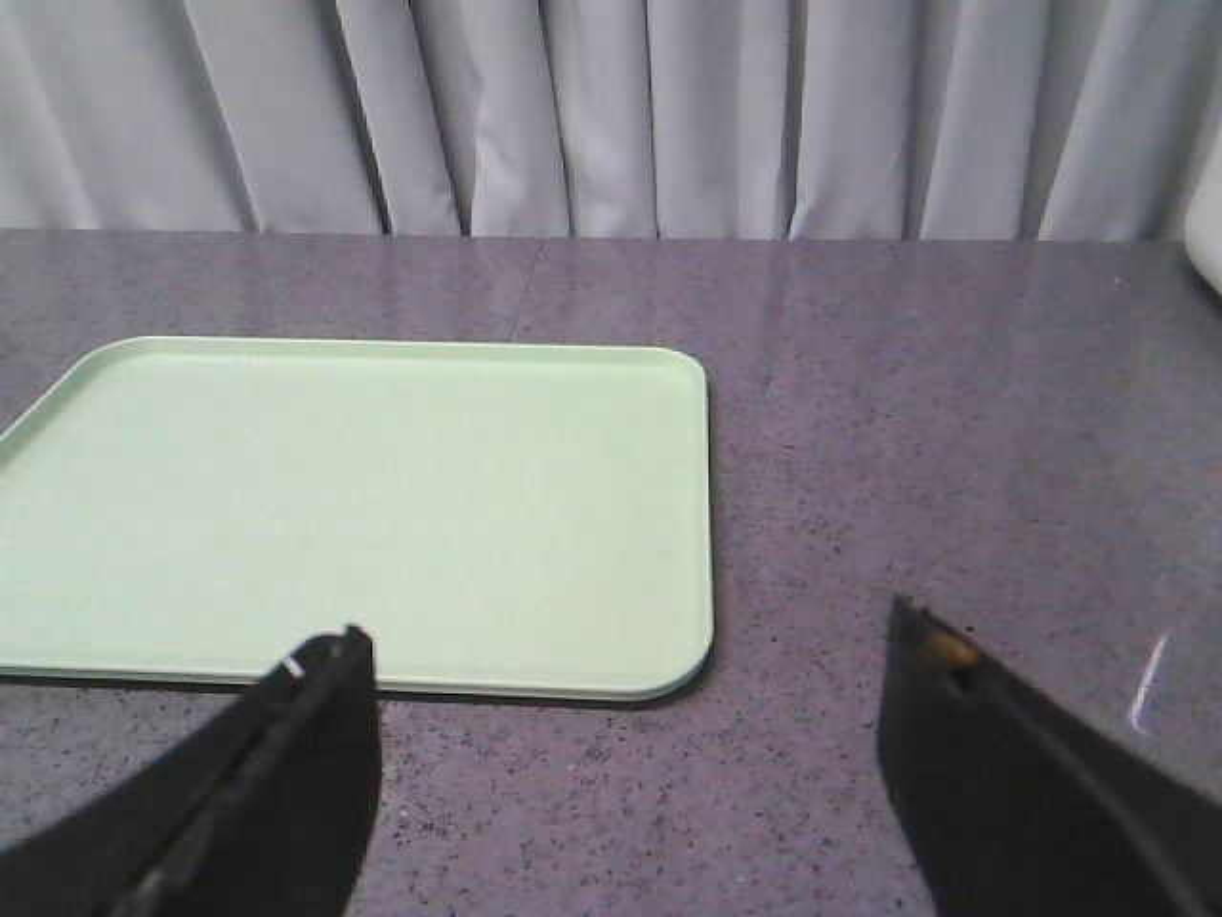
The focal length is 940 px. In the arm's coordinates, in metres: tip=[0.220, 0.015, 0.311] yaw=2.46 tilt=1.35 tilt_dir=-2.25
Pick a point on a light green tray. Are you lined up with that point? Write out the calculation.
Light green tray: pixel (218, 501)
Going straight down, the gripper lands: below the image
Error right in the image: about -0.205 m
Error up in the image: about 0.294 m
Image right, in the arm's axes = (cos(yaw), sin(yaw)) = (cos(2.46), sin(2.46)) = (-0.777, 0.630)
Image up, in the arm's axes = (-sin(yaw), cos(yaw)) = (-0.630, -0.777)
Move = error right * image right + error up * image up = -0.205 * (-0.777, 0.630) + 0.294 * (-0.630, -0.777) = (-0.026, -0.358) m
Goal = tip + move = (0.220, 0.015) + (-0.026, -0.358) = (0.194, -0.343) m
Length of the move = sqrt((-0.026)^2 + (-0.358)^2) = 0.359 m
Lined up (within 0.02 m)? 0.359 >= 0.02, so no
